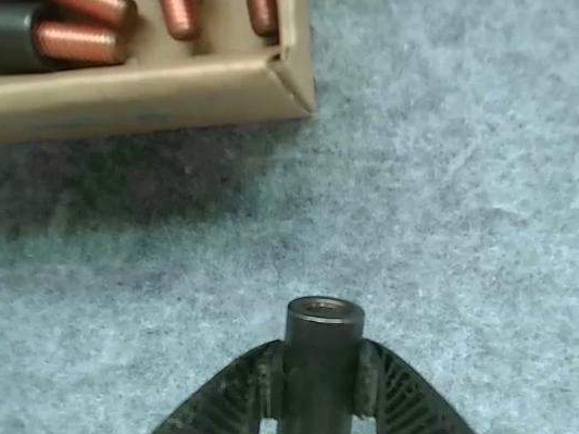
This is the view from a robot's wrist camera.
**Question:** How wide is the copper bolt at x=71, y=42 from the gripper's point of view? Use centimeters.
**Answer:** 1.0

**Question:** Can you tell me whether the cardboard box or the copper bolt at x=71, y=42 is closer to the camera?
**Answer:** cardboard box

